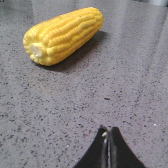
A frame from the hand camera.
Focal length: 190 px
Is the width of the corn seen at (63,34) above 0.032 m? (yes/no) Yes
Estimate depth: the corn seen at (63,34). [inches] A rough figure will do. 9 in
